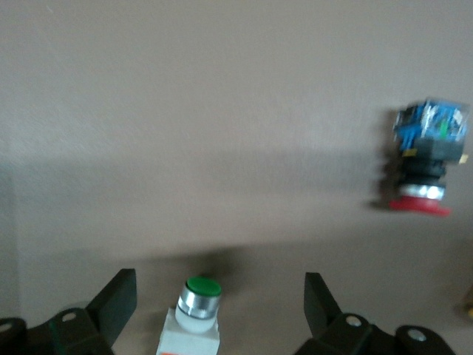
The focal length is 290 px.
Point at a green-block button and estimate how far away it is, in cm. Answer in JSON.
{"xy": [202, 286], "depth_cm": 19.0}
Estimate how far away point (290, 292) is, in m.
0.215
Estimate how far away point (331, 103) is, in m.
0.208
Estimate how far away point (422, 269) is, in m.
0.229
